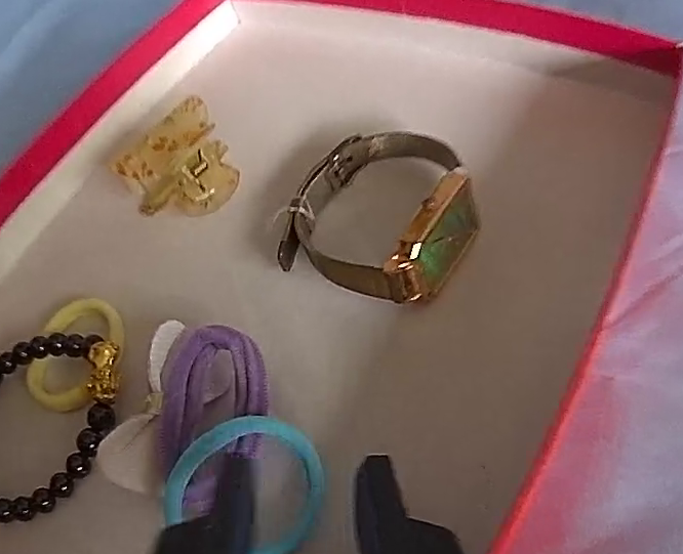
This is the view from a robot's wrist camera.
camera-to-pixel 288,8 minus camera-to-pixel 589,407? Roughly 11.9 cm.
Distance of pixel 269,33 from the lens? 27.4 cm, roughly.
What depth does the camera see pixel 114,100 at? Depth: 24.8 cm.
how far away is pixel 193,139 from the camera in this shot I'd say 20.8 cm.
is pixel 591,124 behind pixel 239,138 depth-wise nope
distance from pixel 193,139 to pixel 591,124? Looks like 13.6 cm.
